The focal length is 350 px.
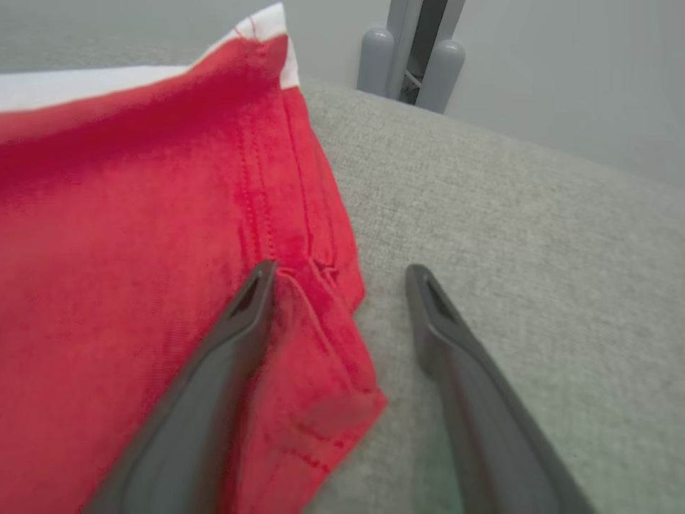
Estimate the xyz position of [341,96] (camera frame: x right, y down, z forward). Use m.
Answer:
(-0.001, -0.072, 0.156)

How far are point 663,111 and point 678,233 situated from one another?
0.367m

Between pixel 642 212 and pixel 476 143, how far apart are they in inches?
2.90

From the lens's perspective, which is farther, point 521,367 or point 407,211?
point 407,211

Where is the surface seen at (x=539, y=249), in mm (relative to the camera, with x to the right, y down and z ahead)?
(68, -3, 118)

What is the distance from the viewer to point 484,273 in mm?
110

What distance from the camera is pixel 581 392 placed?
0.091m

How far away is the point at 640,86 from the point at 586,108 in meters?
0.063

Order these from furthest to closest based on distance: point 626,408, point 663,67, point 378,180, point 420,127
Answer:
point 663,67
point 420,127
point 378,180
point 626,408

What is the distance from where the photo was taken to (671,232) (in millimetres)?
135

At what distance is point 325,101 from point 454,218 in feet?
0.258

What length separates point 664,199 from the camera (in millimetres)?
147

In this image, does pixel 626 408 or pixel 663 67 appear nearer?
pixel 626 408

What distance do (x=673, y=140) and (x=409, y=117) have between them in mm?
434

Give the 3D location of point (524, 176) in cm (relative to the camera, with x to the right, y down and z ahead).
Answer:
(7.4, -3.3, 14.0)

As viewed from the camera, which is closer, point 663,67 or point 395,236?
point 395,236

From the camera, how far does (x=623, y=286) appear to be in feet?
0.376

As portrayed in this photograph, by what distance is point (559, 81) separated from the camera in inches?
14.17

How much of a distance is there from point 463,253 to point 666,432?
2.79 inches

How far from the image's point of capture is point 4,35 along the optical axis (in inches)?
6.09

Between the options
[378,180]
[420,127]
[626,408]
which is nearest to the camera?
[626,408]

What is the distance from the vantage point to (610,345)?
0.101m

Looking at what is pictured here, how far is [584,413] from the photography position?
8.7 cm
